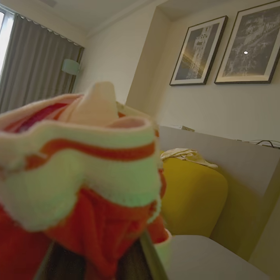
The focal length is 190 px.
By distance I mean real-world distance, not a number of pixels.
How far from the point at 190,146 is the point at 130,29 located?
70.23 inches

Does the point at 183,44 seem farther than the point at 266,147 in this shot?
Yes

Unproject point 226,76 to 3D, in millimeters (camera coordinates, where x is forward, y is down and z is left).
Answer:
(1650, -492, -658)

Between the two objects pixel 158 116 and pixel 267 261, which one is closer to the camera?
pixel 267 261

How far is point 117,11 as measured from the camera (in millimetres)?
2583

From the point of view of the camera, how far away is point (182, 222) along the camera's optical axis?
97.8 centimetres

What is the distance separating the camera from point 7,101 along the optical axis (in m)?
2.772

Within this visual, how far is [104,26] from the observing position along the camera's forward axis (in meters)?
2.926

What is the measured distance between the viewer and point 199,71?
6.053ft

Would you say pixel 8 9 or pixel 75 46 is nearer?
pixel 8 9

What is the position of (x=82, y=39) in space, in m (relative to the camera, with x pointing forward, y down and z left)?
(3.251, -1.753, 0.987)

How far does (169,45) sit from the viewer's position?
7.149 feet

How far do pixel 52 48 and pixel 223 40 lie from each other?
8.553 feet

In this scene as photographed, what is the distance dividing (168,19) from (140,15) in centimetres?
33.0

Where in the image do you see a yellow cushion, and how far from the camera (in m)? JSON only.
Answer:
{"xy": [193, 195], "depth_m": 0.995}

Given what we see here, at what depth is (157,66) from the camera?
2254mm

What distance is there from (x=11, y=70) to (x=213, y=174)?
10.382ft

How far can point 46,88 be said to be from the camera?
10.265ft
